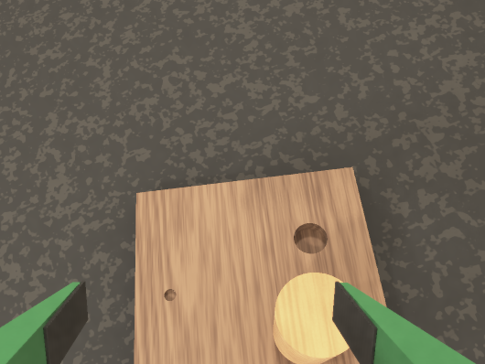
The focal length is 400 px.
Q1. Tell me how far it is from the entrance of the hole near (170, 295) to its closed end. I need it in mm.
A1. 4 mm

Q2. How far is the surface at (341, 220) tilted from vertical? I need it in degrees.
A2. 90 degrees

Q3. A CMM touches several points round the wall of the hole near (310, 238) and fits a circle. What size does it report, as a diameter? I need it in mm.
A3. 22 mm

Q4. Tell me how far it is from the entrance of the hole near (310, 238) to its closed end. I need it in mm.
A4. 11 mm

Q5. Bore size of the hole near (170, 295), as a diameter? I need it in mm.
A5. 8 mm

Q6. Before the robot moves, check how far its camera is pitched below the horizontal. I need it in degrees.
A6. 61 degrees

